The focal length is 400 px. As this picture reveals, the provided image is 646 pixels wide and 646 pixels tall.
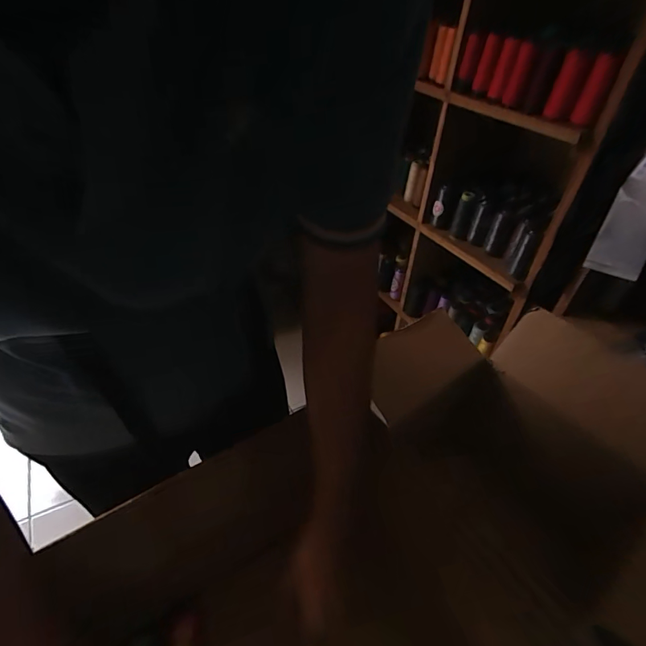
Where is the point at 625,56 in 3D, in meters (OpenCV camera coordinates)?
(0.452, -0.398, 0.593)

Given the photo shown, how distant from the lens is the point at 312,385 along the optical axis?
0.368 m

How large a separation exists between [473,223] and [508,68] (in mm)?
330

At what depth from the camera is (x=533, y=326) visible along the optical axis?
648mm

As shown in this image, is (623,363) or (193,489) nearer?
(193,489)

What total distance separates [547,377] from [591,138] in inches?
15.93

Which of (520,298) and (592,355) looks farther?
(520,298)

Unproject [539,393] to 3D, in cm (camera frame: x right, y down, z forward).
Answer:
(36.6, 11.9, 67.1)

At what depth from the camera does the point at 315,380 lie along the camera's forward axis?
0.361 metres

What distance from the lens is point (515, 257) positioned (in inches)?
35.12

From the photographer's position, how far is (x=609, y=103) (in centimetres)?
62.5

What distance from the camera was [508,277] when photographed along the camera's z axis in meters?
0.910

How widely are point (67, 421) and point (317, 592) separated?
0.303 meters

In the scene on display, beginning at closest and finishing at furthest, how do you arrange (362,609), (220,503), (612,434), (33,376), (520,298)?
(33,376), (362,609), (220,503), (612,434), (520,298)

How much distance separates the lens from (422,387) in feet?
2.465

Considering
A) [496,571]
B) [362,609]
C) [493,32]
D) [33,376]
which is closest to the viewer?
[33,376]

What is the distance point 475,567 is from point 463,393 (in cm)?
28.7

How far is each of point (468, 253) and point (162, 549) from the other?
882 mm

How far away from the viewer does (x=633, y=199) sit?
0.569 m

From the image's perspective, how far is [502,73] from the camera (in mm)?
754

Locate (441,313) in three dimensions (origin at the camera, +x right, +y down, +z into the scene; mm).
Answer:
(217, -17, 725)

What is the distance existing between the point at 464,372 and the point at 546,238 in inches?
13.73
